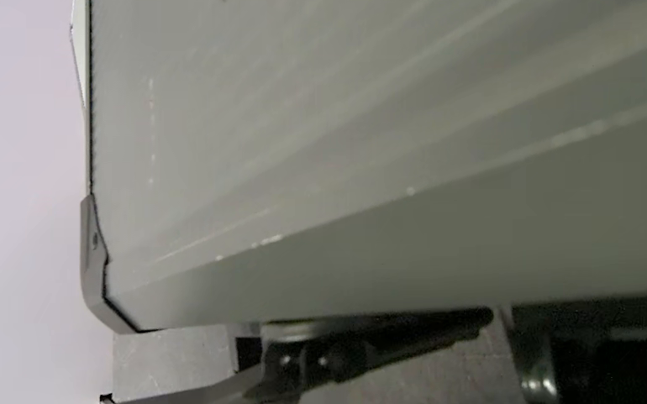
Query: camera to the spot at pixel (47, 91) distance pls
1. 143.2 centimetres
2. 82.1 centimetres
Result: 2
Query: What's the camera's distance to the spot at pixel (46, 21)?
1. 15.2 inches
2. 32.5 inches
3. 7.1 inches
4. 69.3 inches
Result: 2
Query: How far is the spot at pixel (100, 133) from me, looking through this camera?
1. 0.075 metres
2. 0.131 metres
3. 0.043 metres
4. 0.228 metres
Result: 4
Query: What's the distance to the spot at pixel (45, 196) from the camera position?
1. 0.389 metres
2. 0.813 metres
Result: 2
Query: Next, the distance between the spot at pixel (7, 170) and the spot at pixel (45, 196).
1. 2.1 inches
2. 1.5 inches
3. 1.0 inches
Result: 1
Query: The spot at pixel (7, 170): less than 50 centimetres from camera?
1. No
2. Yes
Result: 1
